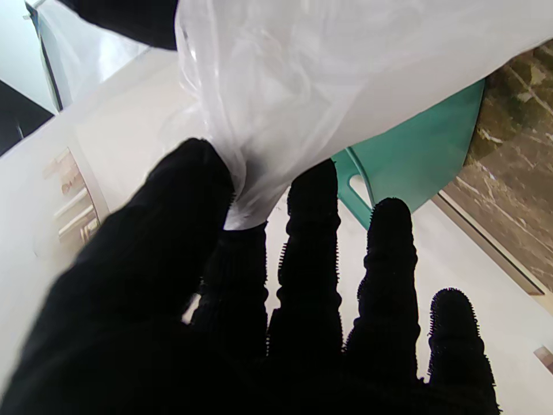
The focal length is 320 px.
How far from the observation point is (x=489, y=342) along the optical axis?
0.48 metres

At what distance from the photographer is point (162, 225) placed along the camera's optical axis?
0.07 meters

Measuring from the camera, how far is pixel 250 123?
0.11m

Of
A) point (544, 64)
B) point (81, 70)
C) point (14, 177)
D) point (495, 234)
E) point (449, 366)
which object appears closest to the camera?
point (449, 366)

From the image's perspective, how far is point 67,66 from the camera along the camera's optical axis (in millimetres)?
1942

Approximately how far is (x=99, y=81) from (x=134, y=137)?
118.5cm

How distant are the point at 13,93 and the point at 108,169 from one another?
259.2 centimetres

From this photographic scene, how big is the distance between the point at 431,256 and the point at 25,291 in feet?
3.00

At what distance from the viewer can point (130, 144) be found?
88.0 cm

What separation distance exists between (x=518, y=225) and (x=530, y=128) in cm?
16.3

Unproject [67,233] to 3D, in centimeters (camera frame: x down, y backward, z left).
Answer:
(6.6, -80.1, 52.3)

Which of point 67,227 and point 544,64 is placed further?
point 67,227

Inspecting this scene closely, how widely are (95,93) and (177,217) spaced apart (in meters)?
1.19

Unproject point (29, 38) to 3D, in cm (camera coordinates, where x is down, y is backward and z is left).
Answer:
(-119.3, -226.7, 174.4)

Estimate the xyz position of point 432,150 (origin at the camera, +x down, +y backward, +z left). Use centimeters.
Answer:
(-5.6, -30.5, -15.3)

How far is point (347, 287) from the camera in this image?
0.58 meters

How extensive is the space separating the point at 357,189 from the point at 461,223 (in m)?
0.21

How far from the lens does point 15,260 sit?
32.33 inches

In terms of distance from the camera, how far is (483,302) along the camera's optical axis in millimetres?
507

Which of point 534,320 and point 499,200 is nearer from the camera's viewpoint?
point 499,200

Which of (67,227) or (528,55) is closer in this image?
(528,55)

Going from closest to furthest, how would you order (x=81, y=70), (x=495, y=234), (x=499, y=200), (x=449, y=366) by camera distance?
(x=449, y=366), (x=499, y=200), (x=495, y=234), (x=81, y=70)

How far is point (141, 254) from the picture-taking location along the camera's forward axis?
6.5 cm
